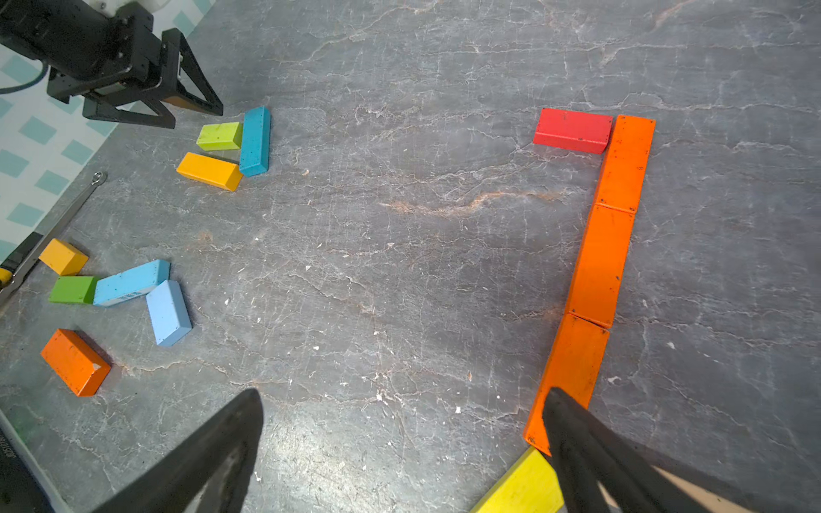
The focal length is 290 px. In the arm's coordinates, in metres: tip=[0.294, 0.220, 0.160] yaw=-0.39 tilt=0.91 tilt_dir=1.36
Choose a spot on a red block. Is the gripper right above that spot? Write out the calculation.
Red block: at (571, 131)
Going straight down, the gripper lands at: (446, 398)
Gap right in the picture ≈ 0.128 m
Gap up in the picture ≈ 0.208 m
Picture right, in the arm's axes = (cos(yaw), sin(yaw)) = (cos(-0.39), sin(-0.39)) = (0.925, -0.380)
Picture up, in the arm's axes = (-sin(yaw), cos(yaw)) = (0.380, 0.925)
Move = gap right × picture right + gap up × picture up = 0.128 × (0.925, -0.380) + 0.208 × (0.380, 0.925) = (0.197, 0.144) m
Target = tip + move = (0.294, 0.220) + (0.197, 0.144) = (0.491, 0.364) m
Length of the move = √(0.197² + 0.144²) = 0.244 m
Lined up (within 0.02 m)? 0.244 ≥ 0.02, so no
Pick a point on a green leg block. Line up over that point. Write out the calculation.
Green leg block: at (220, 136)
Going straight down, the gripper lands at: (446, 398)
Gap right in the picture ≈ -0.275 m
Gap up in the picture ≈ 0.286 m
Picture right, in the arm's axes = (cos(yaw), sin(yaw)) = (cos(-0.39), sin(-0.39)) = (0.925, -0.380)
Picture up, in the arm's axes = (-sin(yaw), cos(yaw)) = (0.380, 0.925)
Move = gap right × picture right + gap up × picture up = -0.275 × (0.925, -0.380) + 0.286 × (0.380, 0.925) = (-0.146, 0.369) m
Target = tip + move = (0.294, 0.220) + (-0.146, 0.369) = (0.148, 0.589) m
Length of the move = √((-0.146)² + 0.369²) = 0.397 m
Lined up before moving (within 0.02 m)? 0.397 ≥ 0.02, so no
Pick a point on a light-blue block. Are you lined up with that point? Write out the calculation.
Light-blue block: at (135, 282)
Going straight down, the gripper lands at: (446, 398)
Gap right in the picture ≈ -0.342 m
Gap up in the picture ≈ 0.107 m
Picture right, in the arm's axes = (cos(yaw), sin(yaw)) = (cos(-0.39), sin(-0.39)) = (0.925, -0.380)
Picture up, in the arm's axes = (-sin(yaw), cos(yaw)) = (0.380, 0.925)
Move = gap right × picture right + gap up × picture up = -0.342 × (0.925, -0.380) + 0.107 × (0.380, 0.925) = (-0.276, 0.229) m
Target = tip + move = (0.294, 0.220) + (-0.276, 0.229) = (0.018, 0.449) m
Length of the move = √((-0.276)² + 0.229²) = 0.359 m
Lined up (within 0.02 m)? 0.359 ≥ 0.02, so no
